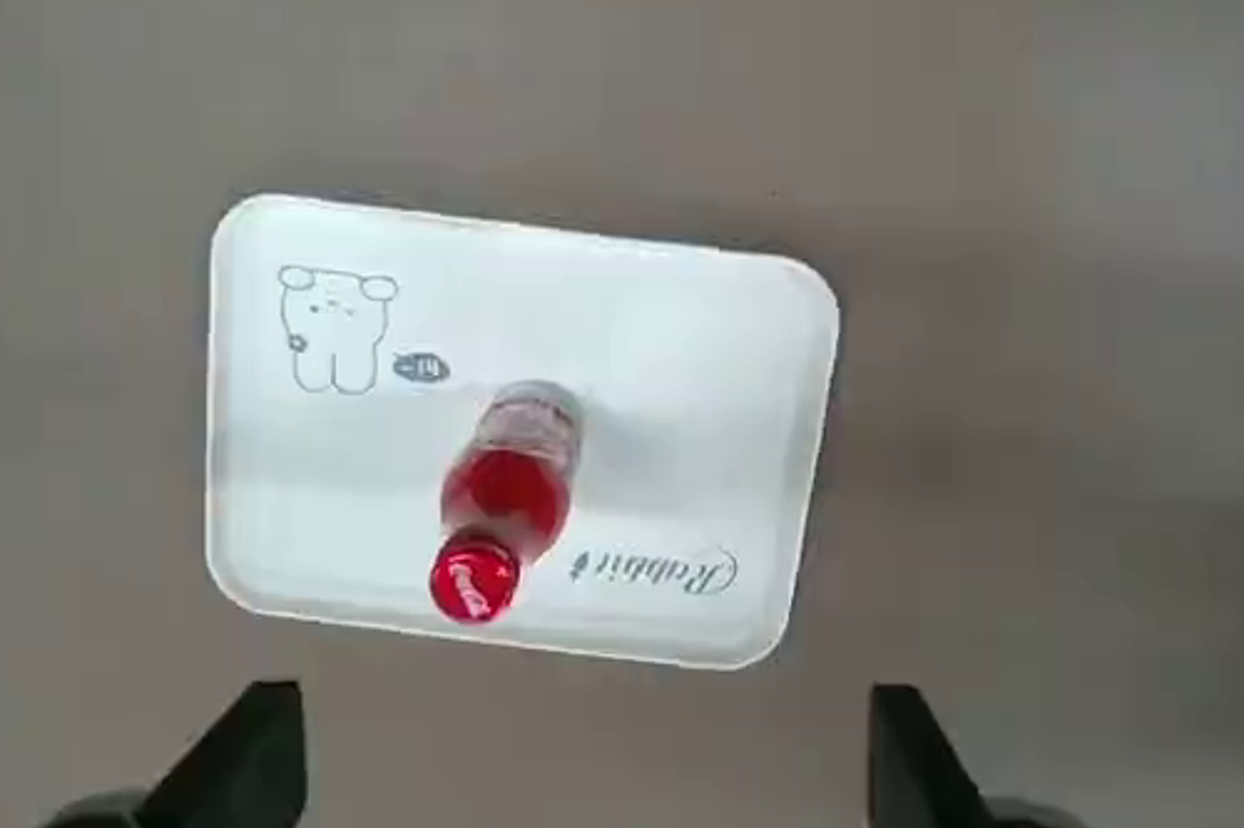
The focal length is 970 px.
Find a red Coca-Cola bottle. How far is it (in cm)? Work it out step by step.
Position in the image: (508, 483)
Edge pixels: (444, 491), (566, 514)
Size in the image = √((566 − 444)² + (514 − 491)²) = 124 px
Real size ≈ 4.9 cm
Distance = focal length × real size ÷ size in the image = 970 × 4.9 ÷ 124 = 38.3 cm
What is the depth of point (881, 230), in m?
0.468
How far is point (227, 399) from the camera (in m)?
0.490
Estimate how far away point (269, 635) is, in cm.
52.3
